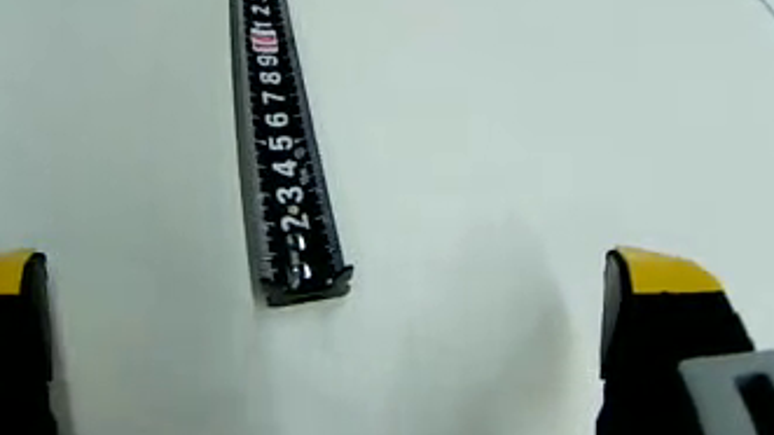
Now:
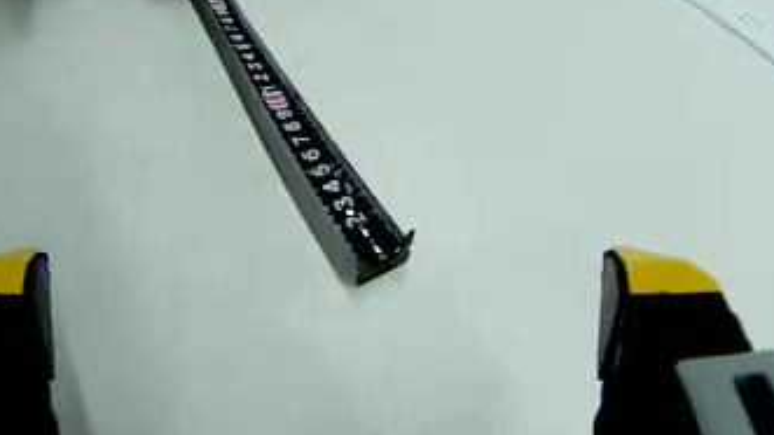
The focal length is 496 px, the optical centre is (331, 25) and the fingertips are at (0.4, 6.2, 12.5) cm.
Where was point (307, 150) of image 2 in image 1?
[274, 113]
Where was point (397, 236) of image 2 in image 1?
[335, 264]
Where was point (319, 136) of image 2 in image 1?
[296, 99]
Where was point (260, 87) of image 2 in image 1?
[253, 22]
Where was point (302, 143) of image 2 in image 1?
[273, 103]
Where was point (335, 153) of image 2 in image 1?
[306, 125]
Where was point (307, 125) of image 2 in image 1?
[289, 80]
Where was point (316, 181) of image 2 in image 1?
[268, 156]
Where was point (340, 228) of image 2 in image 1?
[269, 228]
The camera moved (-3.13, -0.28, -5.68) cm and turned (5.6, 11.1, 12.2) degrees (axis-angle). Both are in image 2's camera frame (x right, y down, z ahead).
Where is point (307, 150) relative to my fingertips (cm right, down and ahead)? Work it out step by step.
Same point in image 1: (274, 113)
Lens distortion: small
With the camera's turn undone = (274, 113) rotated by (-5.6, -11.1, -12.2) degrees = (198, 190)
Disparity in x = 198 − 307 = -109 px
Pixels from centre = 198 − 331 = -133 px
Depth = (focal length × move right − pixels from centre × move ahead) / disparity = (496 × (-3.13) − (-133) × (-5.68)) / (-109) = (-1552.48 − 755.44) / (-109) = -2307.92 / (-109) = 21.2 cm
Right of the camera ≈ -1.0 cm
Down from the camera ≈ 5.5 cm
Offset = (right, down, depth) − fingertips = (-1.0, 5.5, 21.2) − (0.4, 6.2, 12.5) = (-1.4, -0.7, 8.7) cm
Between the fingers? no
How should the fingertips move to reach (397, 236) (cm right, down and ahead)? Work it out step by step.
Same point in image 1: (335, 264)
Lens distortion: significant, but it mostly cancels in the depth
With the camera's turn undone = (335, 264) rotated by (-5.6, -11.1, -12.2) degrees = (296, 332)
Disparity in x = 296 − 397 = -101 px
Pixels from centre = 296 − 331 = -35 px
Depth = (focal length × move right − pixels from centre × move ahead) / disparity = (496 × (-3.13) − (-35) × (-5.68)) / (-101) = (-1552.48 − 198.8) / (-101) = -1751.28 / (-101) = 17.3 cm
Right of the camera ≈ 2.5 cm
Down from the camera ≈ 7.9 cm
Offset = (right, down, depth) − fingertips = (2.5, 7.9, 17.3) − (0.4, 6.2, 12.5) = (2.1, 1.7, 4.8) cm
Between the fingers? no
